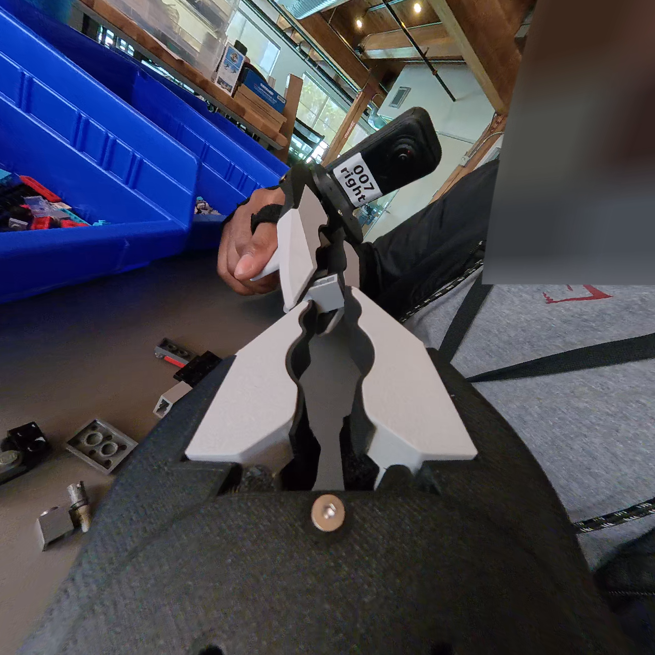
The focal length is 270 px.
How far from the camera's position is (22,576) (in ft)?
0.305

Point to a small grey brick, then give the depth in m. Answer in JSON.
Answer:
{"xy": [328, 292], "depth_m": 0.142}

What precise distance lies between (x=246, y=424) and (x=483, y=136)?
4.973 metres

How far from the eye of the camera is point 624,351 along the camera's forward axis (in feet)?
0.564

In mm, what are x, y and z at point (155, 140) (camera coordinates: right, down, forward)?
(-130, -142, 208)

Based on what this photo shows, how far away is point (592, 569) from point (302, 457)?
0.628 ft

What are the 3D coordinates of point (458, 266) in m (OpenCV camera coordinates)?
(0.137, -0.063, 0.287)

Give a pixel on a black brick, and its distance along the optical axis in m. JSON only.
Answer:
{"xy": [25, 439], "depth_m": 0.111}

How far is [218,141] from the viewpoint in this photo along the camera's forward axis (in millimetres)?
399

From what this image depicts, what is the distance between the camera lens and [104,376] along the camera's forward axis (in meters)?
0.156

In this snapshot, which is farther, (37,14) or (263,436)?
(37,14)

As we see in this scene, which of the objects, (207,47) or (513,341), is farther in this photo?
(207,47)

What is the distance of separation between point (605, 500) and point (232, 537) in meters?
0.226

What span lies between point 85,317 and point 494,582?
0.230 metres

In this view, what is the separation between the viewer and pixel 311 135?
2.021 metres

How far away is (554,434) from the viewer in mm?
186

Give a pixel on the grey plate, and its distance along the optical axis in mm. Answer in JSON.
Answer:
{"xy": [101, 445], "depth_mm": 128}

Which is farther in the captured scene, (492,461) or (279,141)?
(279,141)

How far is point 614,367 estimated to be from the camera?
17.5 cm

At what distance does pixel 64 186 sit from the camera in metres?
0.227
